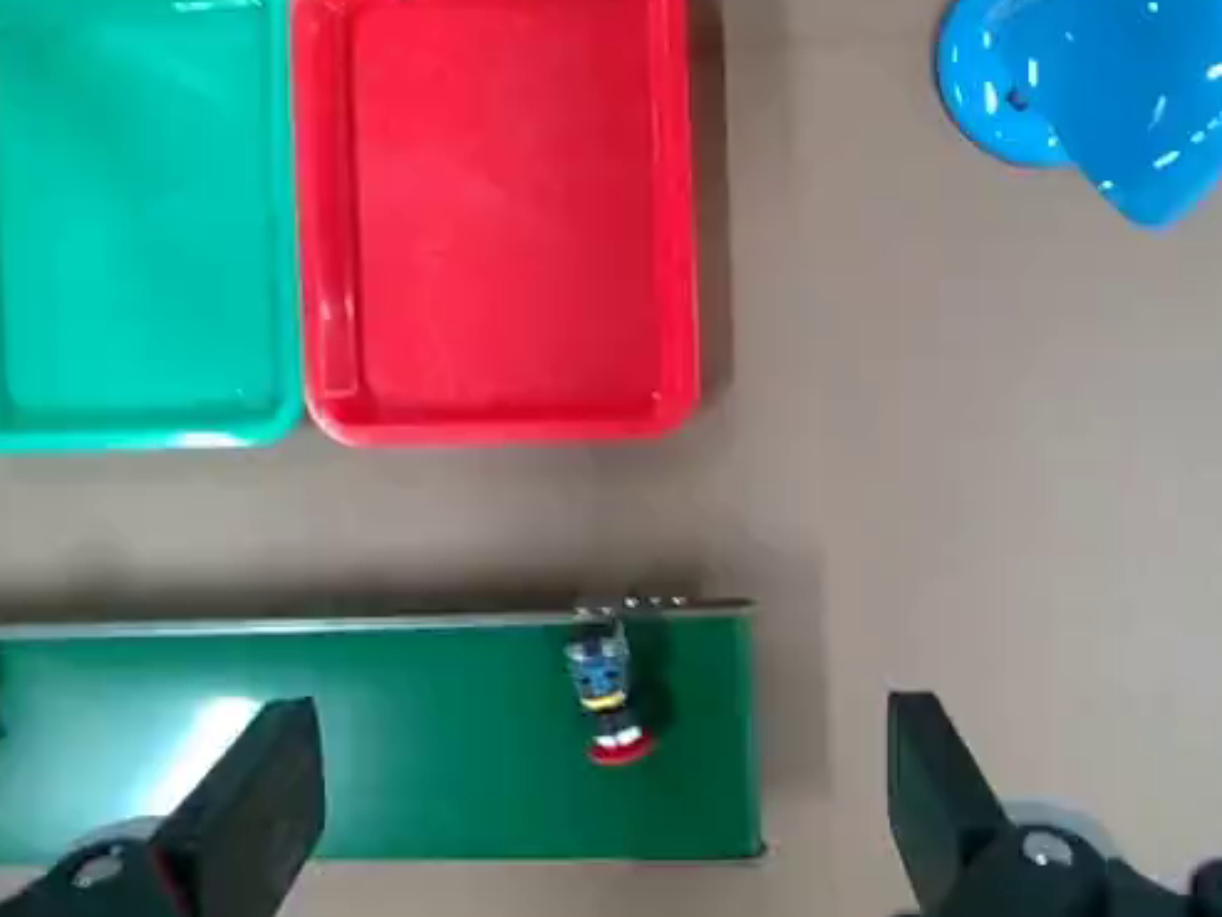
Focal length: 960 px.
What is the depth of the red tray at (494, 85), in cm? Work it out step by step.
Real span ≈ 26.0 cm
Opposite edges: (301, 195), (690, 180)
Span in the image = √((690 − 301)² + (195 − 180)²) = 389 px
Depth = focal length × real span / span in the image = 960 × 26.0 / 389 = 64.2 cm
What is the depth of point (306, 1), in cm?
63.6
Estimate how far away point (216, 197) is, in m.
0.670
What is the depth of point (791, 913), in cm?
65.3
